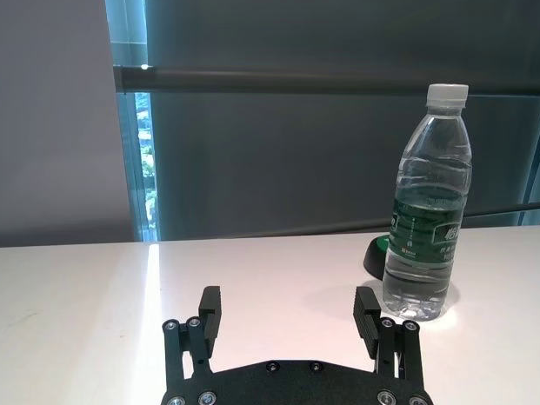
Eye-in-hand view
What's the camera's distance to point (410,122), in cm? 106.2 centimeters.
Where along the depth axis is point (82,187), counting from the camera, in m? 0.512 meters.
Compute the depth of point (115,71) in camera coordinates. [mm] 489 millimeters.
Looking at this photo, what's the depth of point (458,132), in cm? 29.6 centimeters.
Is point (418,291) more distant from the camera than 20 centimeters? Yep.
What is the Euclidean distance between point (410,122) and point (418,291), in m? 0.852 meters.
